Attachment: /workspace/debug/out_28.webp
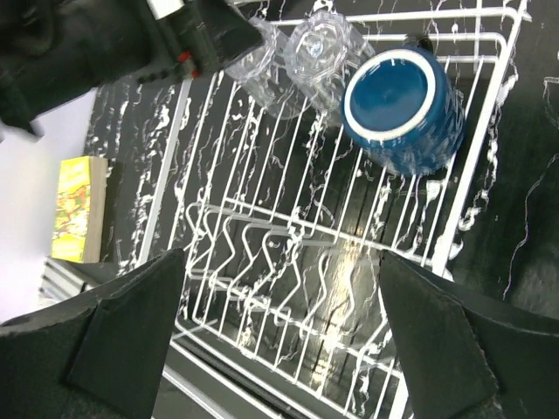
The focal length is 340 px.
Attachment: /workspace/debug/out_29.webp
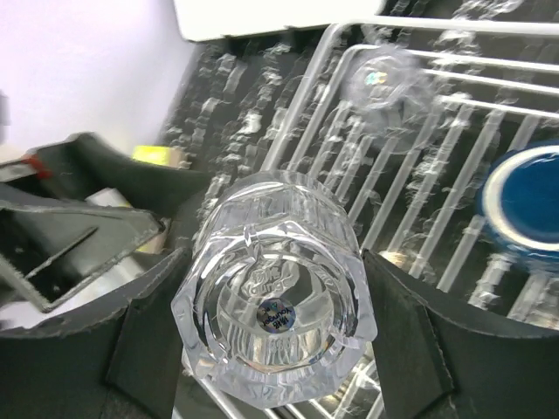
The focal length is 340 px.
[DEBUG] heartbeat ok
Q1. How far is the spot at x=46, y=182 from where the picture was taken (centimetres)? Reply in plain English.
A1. The spot at x=46, y=182 is at a depth of 25.6 cm.

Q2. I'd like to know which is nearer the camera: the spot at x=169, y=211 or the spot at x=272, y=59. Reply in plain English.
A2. Of the spot at x=169, y=211 and the spot at x=272, y=59, nearest the camera position is the spot at x=169, y=211.

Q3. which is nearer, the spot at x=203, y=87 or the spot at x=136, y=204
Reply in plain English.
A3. Of the spot at x=203, y=87 and the spot at x=136, y=204, the one in front from the camera's view is the spot at x=136, y=204.

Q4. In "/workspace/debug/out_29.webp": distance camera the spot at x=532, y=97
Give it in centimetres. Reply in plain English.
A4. The estimated depth of the spot at x=532, y=97 from the camera is 33.0 cm.

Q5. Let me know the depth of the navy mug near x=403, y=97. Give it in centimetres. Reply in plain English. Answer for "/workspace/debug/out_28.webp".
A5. The navy mug near x=403, y=97 appears at a camera distance of 25.4 cm.

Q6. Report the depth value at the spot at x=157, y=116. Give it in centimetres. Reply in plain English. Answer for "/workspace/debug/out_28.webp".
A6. Measured from the camera, the spot at x=157, y=116 is 58.3 cm away.

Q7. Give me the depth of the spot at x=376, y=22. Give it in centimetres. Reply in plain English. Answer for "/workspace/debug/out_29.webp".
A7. The camera sees the spot at x=376, y=22 at a depth of 32.2 cm.

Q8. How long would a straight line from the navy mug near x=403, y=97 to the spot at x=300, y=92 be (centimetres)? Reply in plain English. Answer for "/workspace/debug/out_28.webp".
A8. The segment joining the navy mug near x=403, y=97 and the spot at x=300, y=92 has a length of 15.3 cm.

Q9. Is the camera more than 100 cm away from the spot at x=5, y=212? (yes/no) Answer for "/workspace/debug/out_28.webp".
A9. no

